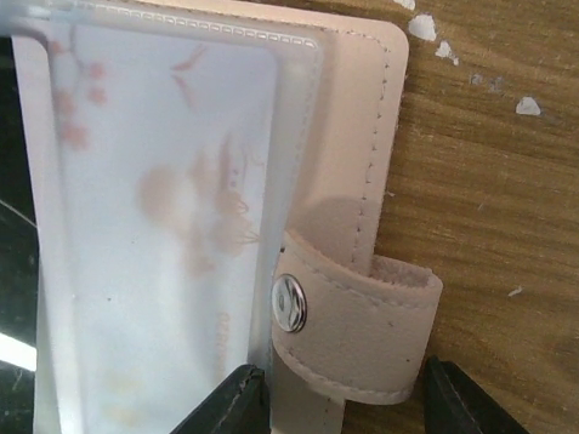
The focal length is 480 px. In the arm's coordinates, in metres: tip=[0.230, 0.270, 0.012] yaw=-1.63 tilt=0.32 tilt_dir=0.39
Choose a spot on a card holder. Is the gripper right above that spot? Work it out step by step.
Card holder: at (327, 73)
Where the gripper would land: (346, 389)
Gap right in the picture ≈ -0.003 m
Gap up in the picture ≈ 0.061 m
Picture right, in the arm's axes = (cos(yaw), sin(yaw)) = (cos(-1.63), sin(-1.63)) = (-0.059, -0.998)
Picture up, in the arm's axes = (-sin(yaw), cos(yaw)) = (0.998, -0.059)
Move = gap right * picture right + gap up * picture up = -0.003 * (-0.059, -0.998) + 0.061 * (0.998, -0.059) = (0.061, -0.001) m
Goal = tip + move = (0.230, 0.270) + (0.061, -0.001) = (0.291, 0.269) m
Length of the move = sqrt(0.061^2 + (-0.001)^2) = 0.061 m
Lined up (within 0.02 m)? 0.061 >= 0.02, so no
